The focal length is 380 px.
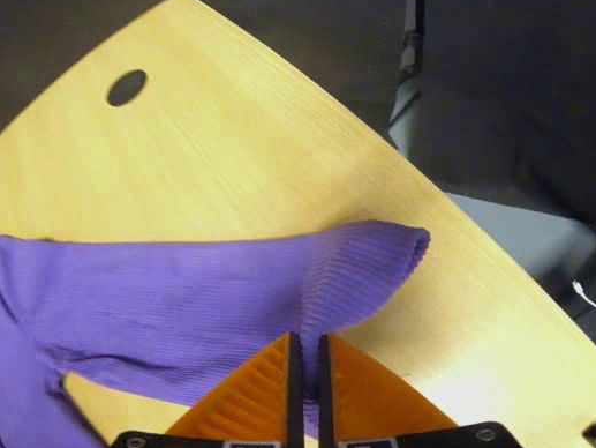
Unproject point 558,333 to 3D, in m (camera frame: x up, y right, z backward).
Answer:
(-0.086, 0.170, -0.190)

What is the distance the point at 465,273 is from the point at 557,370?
106mm

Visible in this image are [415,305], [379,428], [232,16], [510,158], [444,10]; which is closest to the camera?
[379,428]

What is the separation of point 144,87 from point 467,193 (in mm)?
1035

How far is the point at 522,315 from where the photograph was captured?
20.1 centimetres

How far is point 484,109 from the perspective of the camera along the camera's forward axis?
28.77 inches

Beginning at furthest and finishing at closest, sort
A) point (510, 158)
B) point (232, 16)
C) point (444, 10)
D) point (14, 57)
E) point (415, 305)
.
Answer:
1. point (510, 158)
2. point (444, 10)
3. point (232, 16)
4. point (14, 57)
5. point (415, 305)

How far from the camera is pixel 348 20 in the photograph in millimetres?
549

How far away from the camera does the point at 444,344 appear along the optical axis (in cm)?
20.9

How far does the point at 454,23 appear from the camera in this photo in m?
0.561

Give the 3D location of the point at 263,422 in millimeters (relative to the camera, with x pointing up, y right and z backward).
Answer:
(-63, -9, -89)

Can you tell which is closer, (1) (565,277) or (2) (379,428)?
(2) (379,428)

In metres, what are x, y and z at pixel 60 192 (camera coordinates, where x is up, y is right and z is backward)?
(0.032, -0.246, -0.326)

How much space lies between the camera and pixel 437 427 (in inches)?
3.15

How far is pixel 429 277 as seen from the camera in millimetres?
228

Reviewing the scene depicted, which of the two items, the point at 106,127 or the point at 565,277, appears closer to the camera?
the point at 106,127

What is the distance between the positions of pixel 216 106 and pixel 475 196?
3.281 ft

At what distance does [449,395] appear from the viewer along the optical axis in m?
0.197

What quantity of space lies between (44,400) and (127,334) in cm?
12.4

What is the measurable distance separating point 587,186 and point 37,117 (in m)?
1.104

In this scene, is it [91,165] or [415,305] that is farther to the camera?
[91,165]

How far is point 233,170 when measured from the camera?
0.942 feet

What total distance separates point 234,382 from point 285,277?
0.455ft
